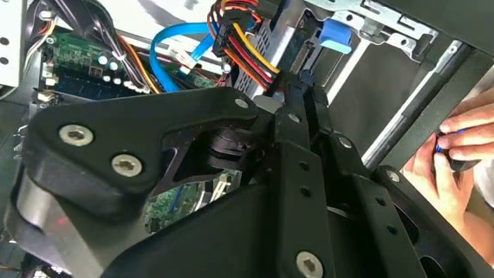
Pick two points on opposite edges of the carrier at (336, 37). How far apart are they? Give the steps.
True size ≈ 1.4 cm
Edge pixels: (333, 49), (341, 22)
Size in pixels = √((341 − 333)² + (49 − 22)²) = 28 px
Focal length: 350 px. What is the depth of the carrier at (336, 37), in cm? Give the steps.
Distance from the camera = focal length × true size / size in pixels = 350 × 1.4 / 28 = 17.5 cm
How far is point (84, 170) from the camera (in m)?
0.063
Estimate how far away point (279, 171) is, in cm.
8.5
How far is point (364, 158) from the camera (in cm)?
22.1
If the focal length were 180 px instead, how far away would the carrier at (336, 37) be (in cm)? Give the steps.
Distance from the camera = focal length × true size / size in pixels = 180 × 1.4 / 28 = 9.0 cm
